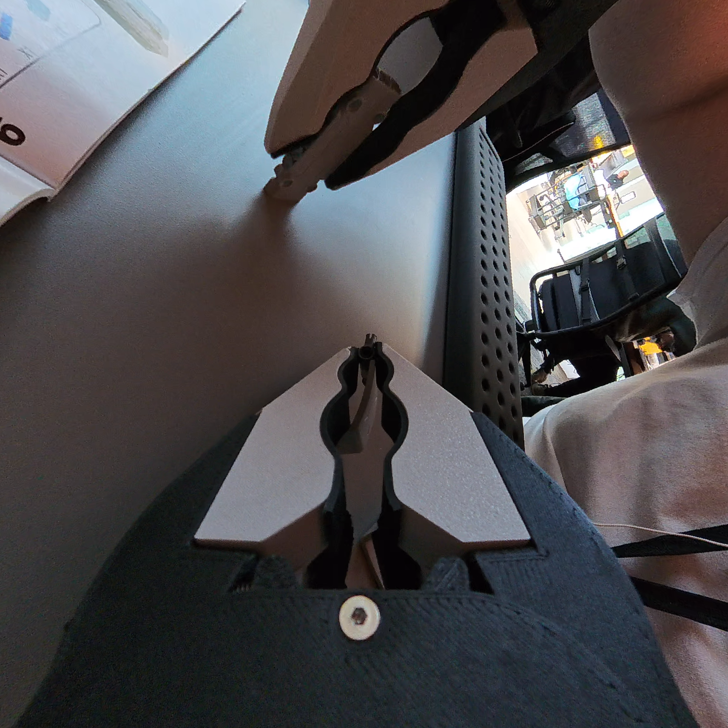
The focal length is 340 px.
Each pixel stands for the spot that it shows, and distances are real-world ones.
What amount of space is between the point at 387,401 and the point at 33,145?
12.8 cm

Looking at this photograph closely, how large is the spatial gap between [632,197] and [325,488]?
602.8 cm

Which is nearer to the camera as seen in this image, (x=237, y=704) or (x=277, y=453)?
(x=237, y=704)

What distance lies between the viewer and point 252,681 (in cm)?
4.2

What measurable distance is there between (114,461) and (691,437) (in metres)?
0.35

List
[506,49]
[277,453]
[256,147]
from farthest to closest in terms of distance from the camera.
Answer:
[256,147]
[506,49]
[277,453]

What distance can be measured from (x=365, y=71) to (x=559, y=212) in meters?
5.03

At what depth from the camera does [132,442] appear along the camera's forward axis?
0.10 metres

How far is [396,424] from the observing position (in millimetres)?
101

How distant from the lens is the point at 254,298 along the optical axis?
0.15 metres

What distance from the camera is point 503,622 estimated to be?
0.155 feet

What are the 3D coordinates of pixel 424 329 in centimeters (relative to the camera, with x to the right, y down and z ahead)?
(4.5, -2.3, 25.0)

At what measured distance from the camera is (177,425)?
115 millimetres

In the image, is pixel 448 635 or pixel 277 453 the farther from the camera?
pixel 277 453

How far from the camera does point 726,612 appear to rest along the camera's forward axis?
18.4 centimetres

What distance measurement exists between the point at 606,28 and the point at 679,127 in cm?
9.0

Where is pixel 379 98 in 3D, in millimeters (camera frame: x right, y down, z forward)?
(6, -104, 142)

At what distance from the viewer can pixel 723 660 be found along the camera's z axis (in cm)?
18.2

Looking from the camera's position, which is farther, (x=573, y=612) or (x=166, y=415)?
(x=166, y=415)

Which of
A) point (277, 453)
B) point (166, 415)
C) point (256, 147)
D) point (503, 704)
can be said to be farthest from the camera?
point (256, 147)

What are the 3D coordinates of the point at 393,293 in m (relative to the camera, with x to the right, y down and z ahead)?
(0.021, -0.047, 0.235)

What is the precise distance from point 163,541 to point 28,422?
0.06 metres

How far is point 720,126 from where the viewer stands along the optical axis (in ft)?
0.80
